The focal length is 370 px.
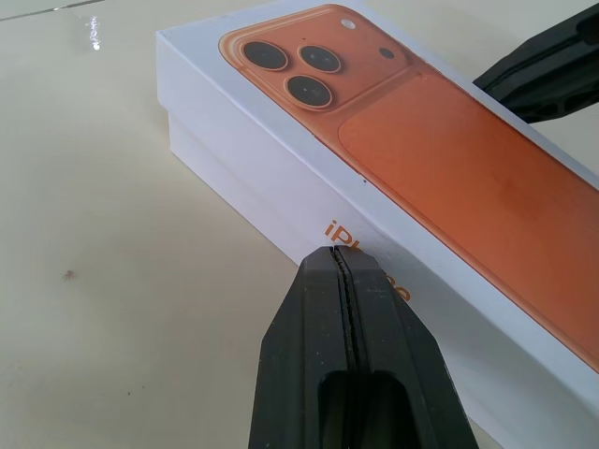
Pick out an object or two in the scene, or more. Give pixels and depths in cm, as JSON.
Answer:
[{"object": "white box", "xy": [233, 183], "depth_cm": 12.5}]

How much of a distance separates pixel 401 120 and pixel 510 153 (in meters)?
0.041

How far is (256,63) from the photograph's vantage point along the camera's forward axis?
10.9 centimetres

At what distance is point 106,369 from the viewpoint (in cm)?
9.8

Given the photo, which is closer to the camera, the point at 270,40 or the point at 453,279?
the point at 453,279

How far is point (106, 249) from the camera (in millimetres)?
116

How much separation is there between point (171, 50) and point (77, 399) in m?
0.097

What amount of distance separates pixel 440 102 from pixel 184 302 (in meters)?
0.109

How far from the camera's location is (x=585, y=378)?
8.0cm

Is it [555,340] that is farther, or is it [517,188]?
[517,188]

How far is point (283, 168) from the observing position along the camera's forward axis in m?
0.098

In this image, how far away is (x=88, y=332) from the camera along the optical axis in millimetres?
102

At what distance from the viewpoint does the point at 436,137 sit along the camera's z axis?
11.6cm

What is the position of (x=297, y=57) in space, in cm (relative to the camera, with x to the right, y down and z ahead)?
(-0.1, -5.3, 11.7)

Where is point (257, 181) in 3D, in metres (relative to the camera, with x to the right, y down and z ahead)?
(-0.012, -0.013, 0.110)

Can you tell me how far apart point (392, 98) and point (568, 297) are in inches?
3.00

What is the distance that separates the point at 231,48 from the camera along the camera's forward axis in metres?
0.110

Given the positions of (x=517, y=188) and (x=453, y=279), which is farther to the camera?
(x=517, y=188)
